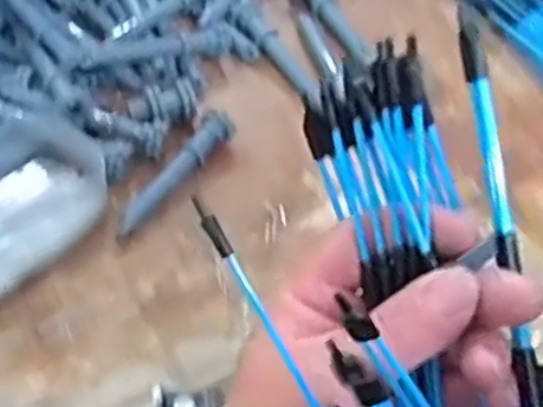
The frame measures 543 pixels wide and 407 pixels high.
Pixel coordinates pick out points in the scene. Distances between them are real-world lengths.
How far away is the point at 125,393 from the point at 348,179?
17.4cm

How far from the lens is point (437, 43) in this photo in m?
0.559

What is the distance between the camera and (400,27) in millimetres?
565

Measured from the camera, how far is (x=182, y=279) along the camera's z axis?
1.400 ft

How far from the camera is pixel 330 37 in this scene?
0.551 metres

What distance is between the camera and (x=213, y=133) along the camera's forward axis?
481 millimetres

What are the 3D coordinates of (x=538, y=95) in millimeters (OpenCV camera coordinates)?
(163, -65, 539)

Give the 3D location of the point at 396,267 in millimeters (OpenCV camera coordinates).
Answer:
(40, 21, 271)

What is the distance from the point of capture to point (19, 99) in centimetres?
46.9

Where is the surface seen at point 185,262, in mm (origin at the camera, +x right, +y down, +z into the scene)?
(-45, 31, 434)

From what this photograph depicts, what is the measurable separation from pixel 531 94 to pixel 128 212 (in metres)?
0.265

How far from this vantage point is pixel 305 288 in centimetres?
27.3

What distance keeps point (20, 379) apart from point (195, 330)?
3.42 inches

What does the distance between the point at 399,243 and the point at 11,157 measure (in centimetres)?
25.5

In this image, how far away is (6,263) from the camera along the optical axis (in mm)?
410

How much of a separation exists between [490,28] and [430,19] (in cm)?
3.9

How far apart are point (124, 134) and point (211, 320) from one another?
123 millimetres

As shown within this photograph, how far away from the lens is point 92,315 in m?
0.409
